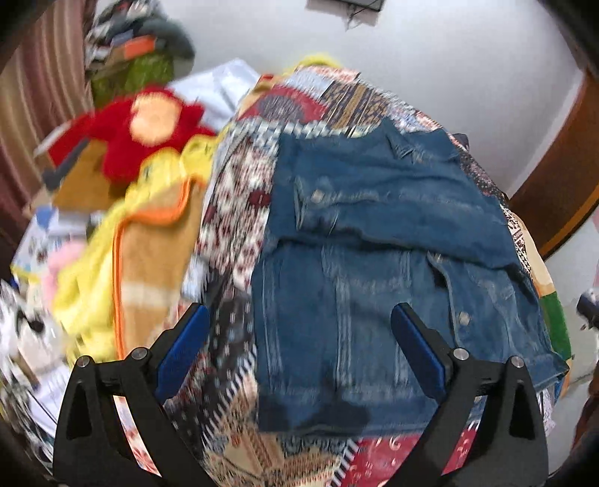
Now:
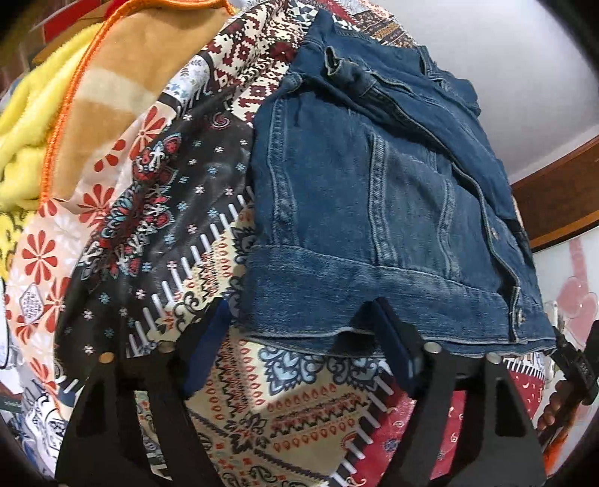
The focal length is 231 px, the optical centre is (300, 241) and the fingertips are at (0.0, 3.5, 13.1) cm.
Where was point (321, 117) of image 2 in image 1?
[296, 273]
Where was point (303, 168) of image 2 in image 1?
[287, 324]
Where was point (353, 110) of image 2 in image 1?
[326, 246]
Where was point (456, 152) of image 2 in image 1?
[427, 245]
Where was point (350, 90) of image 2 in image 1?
[319, 230]
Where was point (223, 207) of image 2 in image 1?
[244, 357]
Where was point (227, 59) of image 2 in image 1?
[215, 246]
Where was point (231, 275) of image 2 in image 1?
[255, 397]
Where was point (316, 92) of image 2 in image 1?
[292, 243]
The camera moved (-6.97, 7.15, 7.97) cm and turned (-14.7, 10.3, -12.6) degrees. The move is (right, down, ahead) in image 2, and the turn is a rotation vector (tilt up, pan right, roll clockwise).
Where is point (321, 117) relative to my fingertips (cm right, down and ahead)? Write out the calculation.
In image 1: (296, 273)
Lens distortion: too large to triangulate
Estimated depth ≈ 18.1 cm
Right of the camera ≈ 1.8 cm
Down from the camera ≈ -10.8 cm
From the fingertips = (right, down, depth) - fingertips = (1.8, -10.8, 18.1) - (0.0, 3.5, 13.1) = (1.8, -14.3, 5.0) cm
Would closing now pinch that exact spot? no
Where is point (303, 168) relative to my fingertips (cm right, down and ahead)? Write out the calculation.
In image 1: (287, 324)
Lens distortion: too large to triangulate
Estimated depth ≈ 15.6 cm
Right of the camera ≈ 0.3 cm
Down from the camera ≈ -5.1 cm
From the fingertips = (right, down, depth) - fingertips = (0.3, -5.1, 15.6) - (0.0, 3.5, 13.1) = (0.3, -8.6, 2.5) cm
Would closing now pinch that exact spot? no
